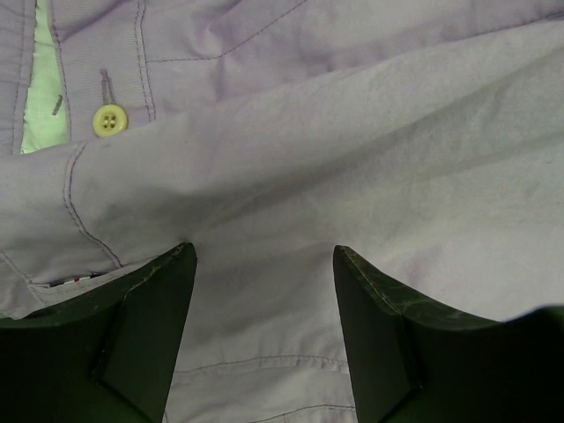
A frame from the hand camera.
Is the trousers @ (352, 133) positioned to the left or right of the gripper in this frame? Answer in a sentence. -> For alignment with the trousers @ (352, 133), the direction of travel is right.
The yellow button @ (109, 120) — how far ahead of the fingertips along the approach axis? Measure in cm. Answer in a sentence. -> The fingertips would draw level with the yellow button @ (109, 120) after a forward move of 4.1 centimeters.
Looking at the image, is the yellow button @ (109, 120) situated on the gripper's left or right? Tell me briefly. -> Measured against the claw, the yellow button @ (109, 120) lies left.
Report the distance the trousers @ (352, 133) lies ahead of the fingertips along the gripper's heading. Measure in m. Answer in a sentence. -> Depth-wise, along the approach, the trousers @ (352, 133) lies in front of the fingers by 0.026 meters.
